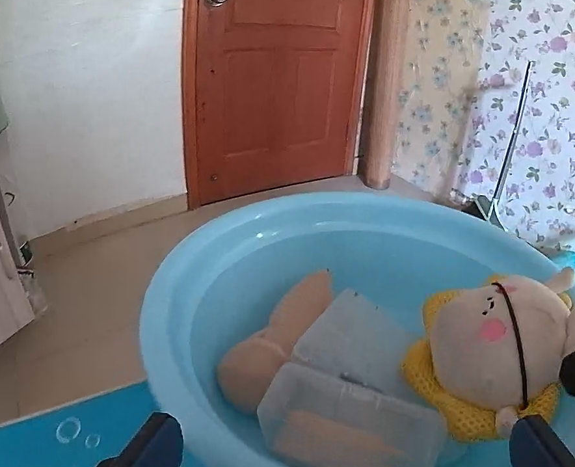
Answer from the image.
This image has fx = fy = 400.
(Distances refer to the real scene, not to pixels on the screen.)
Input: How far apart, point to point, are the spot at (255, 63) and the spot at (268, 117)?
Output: 0.8 feet
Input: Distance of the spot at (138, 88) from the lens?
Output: 4.5 feet
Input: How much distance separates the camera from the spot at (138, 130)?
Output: 4.8 feet
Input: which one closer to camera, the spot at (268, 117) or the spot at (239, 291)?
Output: The spot at (239, 291)
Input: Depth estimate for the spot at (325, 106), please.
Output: 6.0 feet
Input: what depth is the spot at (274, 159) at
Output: 6.0 feet
